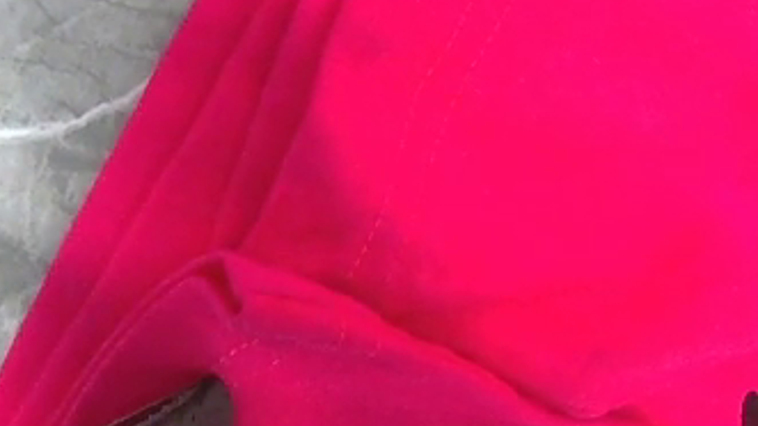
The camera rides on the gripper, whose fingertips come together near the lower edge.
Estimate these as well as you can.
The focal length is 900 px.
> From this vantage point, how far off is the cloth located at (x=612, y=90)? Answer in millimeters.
157 millimeters
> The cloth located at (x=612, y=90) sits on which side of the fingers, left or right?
right
